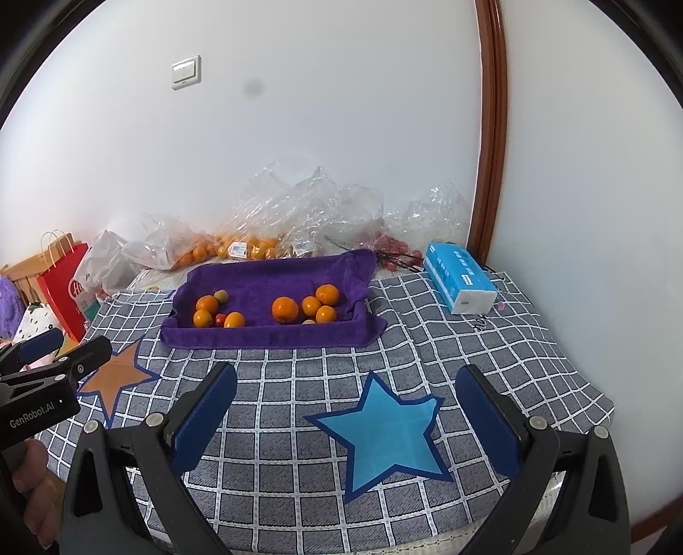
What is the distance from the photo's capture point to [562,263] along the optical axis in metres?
0.40

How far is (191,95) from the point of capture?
446 millimetres

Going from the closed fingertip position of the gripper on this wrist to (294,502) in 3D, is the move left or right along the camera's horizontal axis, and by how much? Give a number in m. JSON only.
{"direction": "left", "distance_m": 0.053}

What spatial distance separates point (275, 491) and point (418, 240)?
57.4 centimetres

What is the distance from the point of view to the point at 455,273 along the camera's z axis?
42.6 centimetres

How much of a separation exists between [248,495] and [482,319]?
440 millimetres

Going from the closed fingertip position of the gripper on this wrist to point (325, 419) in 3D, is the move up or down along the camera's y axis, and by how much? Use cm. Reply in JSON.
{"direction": "down", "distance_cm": 11.2}

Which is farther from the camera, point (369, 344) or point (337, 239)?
point (337, 239)

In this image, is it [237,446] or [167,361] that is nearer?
[237,446]

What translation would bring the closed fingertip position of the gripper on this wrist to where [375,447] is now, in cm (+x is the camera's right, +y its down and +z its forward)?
(3.0, 13.5, 12.0)

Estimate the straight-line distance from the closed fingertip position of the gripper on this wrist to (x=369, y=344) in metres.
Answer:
0.26

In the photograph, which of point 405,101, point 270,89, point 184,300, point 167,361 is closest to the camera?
point 167,361

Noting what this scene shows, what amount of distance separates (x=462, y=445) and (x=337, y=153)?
636 millimetres

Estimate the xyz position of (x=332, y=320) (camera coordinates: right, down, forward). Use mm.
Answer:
(-21, 46, 401)

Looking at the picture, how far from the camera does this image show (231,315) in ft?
1.27

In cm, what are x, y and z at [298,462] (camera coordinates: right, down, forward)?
(-5.1, 18.3, 23.3)

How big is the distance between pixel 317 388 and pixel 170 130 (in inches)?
28.37

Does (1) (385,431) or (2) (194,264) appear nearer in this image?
(1) (385,431)

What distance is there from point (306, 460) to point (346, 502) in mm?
64

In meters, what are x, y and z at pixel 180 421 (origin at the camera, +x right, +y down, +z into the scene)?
(-0.052, 0.041, 0.063)

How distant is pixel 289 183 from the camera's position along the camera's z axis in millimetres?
596

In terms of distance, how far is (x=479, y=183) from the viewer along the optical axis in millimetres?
623

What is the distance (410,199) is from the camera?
0.66 m

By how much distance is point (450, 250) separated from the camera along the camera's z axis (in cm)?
48.7

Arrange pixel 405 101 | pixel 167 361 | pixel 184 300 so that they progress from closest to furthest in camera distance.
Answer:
1. pixel 167 361
2. pixel 184 300
3. pixel 405 101

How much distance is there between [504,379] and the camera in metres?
0.31

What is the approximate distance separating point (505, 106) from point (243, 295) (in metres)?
0.77
